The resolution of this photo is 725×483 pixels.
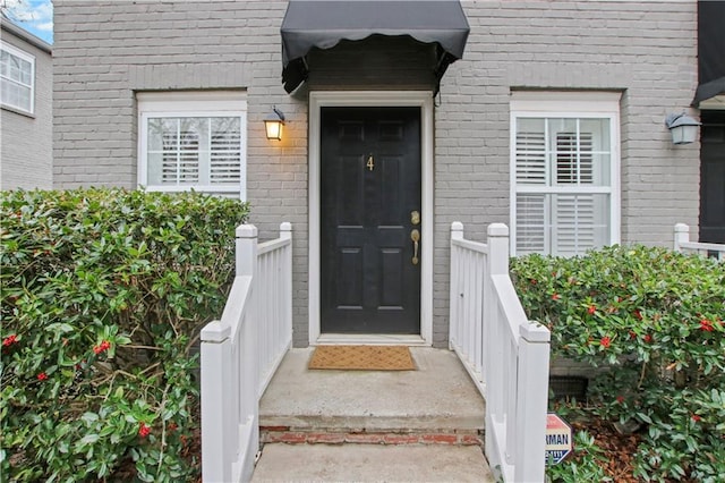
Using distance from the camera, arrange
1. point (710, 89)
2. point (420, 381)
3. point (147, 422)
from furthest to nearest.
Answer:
1. point (710, 89)
2. point (420, 381)
3. point (147, 422)

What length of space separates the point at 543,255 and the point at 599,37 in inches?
78.2

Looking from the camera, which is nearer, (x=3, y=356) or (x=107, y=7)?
(x=3, y=356)

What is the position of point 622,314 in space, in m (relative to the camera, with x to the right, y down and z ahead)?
(1.54, 0.43, 2.27)

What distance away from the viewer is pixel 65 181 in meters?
3.46

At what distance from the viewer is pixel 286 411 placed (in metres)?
2.31

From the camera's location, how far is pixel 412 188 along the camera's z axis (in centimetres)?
356

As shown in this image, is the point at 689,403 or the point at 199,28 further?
the point at 199,28

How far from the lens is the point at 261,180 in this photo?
3.42 meters

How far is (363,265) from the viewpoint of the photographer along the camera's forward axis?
11.8ft

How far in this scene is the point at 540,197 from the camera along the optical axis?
3.51 metres

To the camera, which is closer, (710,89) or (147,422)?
(147,422)

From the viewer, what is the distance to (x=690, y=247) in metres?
3.23

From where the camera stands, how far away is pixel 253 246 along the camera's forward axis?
2160 mm

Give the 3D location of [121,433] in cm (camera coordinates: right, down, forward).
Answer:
(-118, 95, 189)

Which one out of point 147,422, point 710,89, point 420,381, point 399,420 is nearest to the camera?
point 147,422

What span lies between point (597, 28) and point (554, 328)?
9.02ft

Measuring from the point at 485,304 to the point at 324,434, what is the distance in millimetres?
1246

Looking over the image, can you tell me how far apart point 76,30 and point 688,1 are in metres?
5.51

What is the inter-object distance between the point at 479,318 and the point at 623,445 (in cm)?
128

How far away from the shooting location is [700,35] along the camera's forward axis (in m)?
3.39

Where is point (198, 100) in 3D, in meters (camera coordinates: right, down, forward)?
(-1.50, -1.29, 3.51)

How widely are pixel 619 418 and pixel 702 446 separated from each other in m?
0.46
